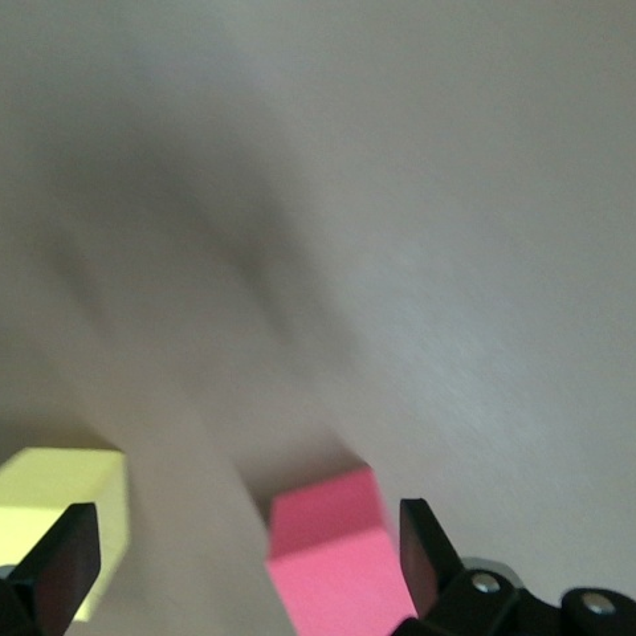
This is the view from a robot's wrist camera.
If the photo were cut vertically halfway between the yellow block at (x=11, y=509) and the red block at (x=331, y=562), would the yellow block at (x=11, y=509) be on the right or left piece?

left

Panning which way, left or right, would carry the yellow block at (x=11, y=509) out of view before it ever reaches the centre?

right

